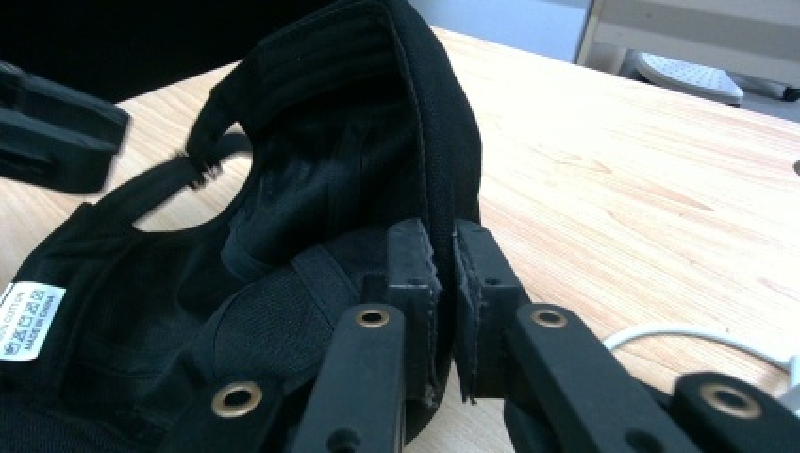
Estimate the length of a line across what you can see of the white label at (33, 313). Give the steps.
Real size: about 3.0 cm
Opposite edges: (33, 282), (33, 357)
Size in pixels = 357 - 282 = 75 px
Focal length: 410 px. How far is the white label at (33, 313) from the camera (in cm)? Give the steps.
Depth = focal length * real size / size in pixels = 410 * 3.0 / 75 = 16.4 cm
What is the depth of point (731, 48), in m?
1.08
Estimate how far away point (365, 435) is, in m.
0.05
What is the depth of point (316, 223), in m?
0.18
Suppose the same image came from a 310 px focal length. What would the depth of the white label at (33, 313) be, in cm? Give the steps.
Depth = focal length * real size / size in pixels = 310 * 3.0 / 75 = 12.4 cm
